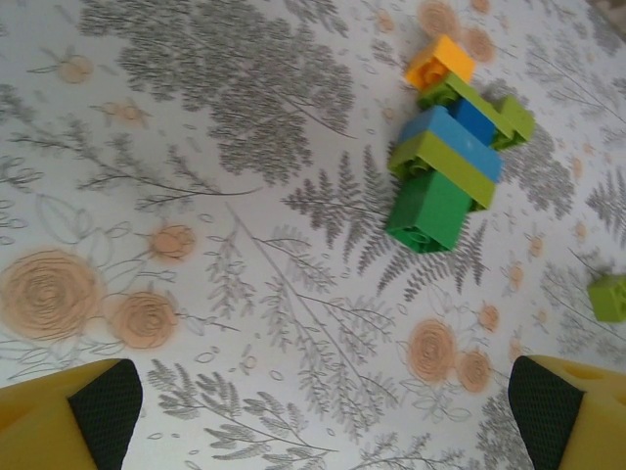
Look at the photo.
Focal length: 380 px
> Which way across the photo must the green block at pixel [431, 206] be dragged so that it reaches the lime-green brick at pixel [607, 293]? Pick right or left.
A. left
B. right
B. right
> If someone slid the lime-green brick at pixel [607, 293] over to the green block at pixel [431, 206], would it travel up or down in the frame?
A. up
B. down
A. up
